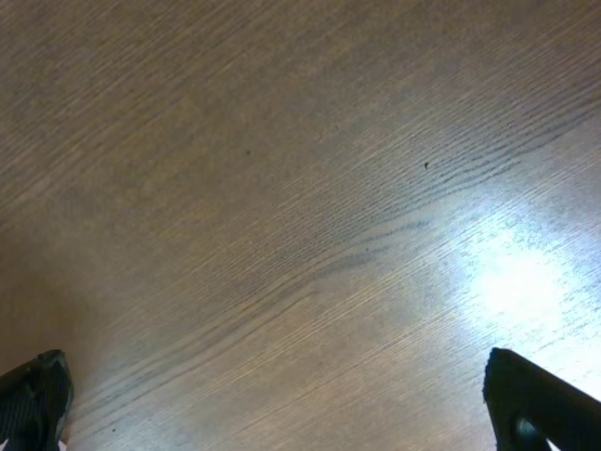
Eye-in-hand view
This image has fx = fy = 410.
Prompt: Check: point column 222, row 169 nearer than 200 mm to camera?
Response: no

Prompt: Could you tell me how far apart point column 239, row 262 and point column 222, row 169 really are, in mm?
Response: About 69 mm apart.

Prompt: Distance from camera: which is greater, point column 470, row 391 or point column 3, row 327?
Response: Point column 470, row 391 is the more distant one.

Prompt: Please tell me the depth of point column 239, row 262 as seen from the camera. [mm]
Response: Maybe 298 mm.

